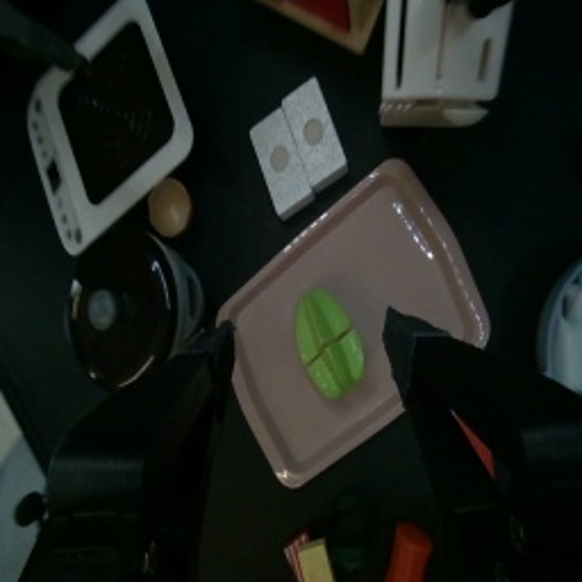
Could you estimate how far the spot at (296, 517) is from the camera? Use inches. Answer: 14.8 in, roughly.
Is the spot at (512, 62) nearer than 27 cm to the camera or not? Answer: No
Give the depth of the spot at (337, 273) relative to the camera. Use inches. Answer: It's about 14.7 in away.
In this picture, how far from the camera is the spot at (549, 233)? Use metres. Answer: Maybe 0.329 m.
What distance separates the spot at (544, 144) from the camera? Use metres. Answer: It's roughly 0.334 m from the lens.
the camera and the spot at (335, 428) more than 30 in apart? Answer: No
